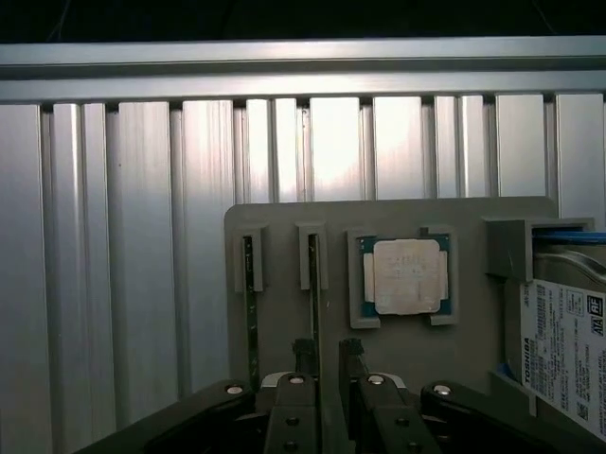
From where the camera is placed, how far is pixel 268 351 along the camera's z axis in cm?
22.5

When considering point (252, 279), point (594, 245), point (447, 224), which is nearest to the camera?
point (594, 245)

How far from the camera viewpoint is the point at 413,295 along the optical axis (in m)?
0.21

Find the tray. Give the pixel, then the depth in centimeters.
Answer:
(284, 293), 22.5 centimeters

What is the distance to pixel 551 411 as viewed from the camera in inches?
7.18

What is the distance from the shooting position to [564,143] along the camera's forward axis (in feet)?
0.78

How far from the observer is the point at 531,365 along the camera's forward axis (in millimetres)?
197

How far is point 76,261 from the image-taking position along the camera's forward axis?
23.0 centimetres

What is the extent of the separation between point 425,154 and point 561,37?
11.6 centimetres

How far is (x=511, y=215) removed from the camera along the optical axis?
0.23m

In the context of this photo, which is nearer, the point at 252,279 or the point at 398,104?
the point at 252,279

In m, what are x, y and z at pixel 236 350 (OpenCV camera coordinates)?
(-0.040, 0.073, 0.228)

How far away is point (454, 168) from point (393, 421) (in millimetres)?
191

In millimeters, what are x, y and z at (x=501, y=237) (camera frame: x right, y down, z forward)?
(114, 4, 212)

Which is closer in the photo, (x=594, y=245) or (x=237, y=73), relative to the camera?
(x=594, y=245)

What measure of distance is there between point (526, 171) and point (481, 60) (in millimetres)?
77

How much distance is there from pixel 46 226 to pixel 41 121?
66mm

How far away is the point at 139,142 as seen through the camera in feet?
0.76
